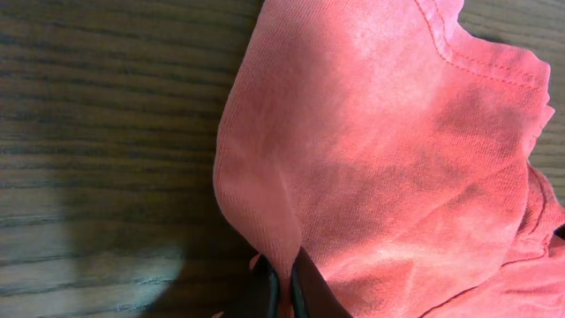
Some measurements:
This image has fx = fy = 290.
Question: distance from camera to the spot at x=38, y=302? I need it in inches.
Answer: 3.5 in

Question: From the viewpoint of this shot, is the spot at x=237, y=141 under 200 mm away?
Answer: Yes

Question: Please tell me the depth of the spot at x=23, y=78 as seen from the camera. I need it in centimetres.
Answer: 8.1 cm

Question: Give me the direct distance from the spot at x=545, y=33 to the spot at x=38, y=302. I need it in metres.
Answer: 0.264 m

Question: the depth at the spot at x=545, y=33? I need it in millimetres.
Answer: 162 mm

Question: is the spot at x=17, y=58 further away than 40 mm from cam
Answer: Yes

